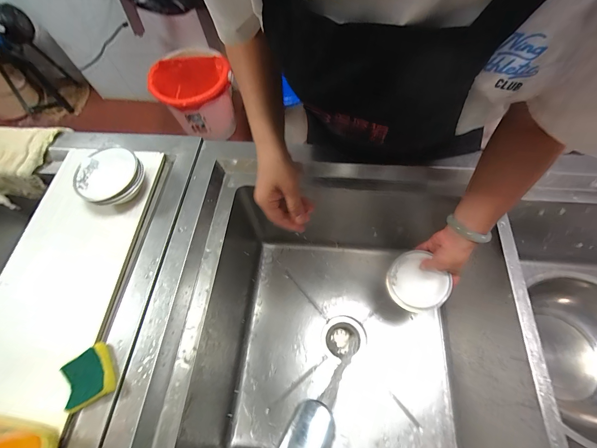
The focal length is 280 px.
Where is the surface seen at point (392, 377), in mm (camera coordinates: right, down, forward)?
(221, 362, 644)

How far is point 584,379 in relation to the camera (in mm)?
613

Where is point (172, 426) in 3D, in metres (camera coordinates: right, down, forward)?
(-0.178, 0.288, 0.393)

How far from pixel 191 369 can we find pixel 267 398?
292mm

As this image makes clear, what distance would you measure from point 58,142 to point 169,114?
4.891 feet

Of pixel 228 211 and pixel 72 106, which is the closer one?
pixel 228 211

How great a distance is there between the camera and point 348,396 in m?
0.626

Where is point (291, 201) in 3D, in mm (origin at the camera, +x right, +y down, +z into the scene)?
(-10, -33, 412)

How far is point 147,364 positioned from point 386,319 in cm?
53.2

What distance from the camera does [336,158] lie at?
0.633 m

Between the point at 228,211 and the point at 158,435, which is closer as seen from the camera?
the point at 158,435

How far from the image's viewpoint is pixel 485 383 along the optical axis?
1.676 feet

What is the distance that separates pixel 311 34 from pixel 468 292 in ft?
1.903

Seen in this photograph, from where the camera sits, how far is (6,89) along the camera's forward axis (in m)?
1.927

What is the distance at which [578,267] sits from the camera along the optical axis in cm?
80.1

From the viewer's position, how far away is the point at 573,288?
572 mm

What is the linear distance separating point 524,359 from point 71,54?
2521mm

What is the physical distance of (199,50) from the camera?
1496mm

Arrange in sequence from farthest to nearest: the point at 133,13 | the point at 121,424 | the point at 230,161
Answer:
the point at 133,13, the point at 230,161, the point at 121,424

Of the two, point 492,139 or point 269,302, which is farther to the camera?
point 269,302

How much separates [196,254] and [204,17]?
1447 millimetres

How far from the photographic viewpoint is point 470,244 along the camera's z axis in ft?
1.539

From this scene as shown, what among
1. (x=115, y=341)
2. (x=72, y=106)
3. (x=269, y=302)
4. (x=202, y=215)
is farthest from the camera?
(x=72, y=106)
